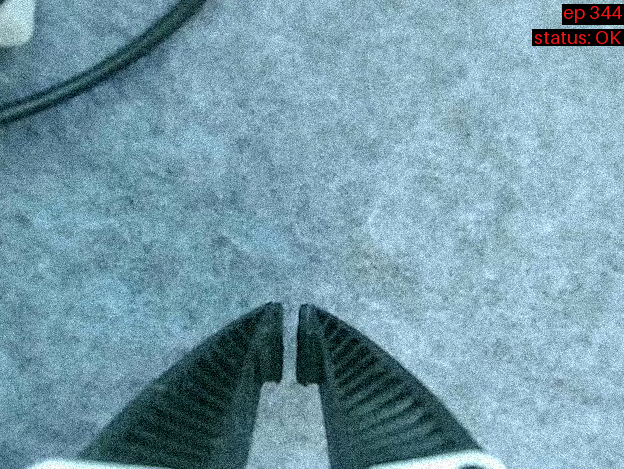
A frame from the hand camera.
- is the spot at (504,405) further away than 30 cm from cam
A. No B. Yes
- A.
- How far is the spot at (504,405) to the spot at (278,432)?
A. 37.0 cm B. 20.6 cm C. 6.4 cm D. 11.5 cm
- C.
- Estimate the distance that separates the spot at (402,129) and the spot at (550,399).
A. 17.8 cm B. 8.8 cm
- B.
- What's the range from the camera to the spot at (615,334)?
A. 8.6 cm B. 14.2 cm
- B.
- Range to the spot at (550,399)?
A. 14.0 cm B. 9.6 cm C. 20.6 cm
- A.
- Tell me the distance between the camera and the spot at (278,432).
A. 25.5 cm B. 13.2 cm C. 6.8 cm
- B.
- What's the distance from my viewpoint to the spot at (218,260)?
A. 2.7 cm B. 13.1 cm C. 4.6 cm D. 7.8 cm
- B.
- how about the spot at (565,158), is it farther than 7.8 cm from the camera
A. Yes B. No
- A.
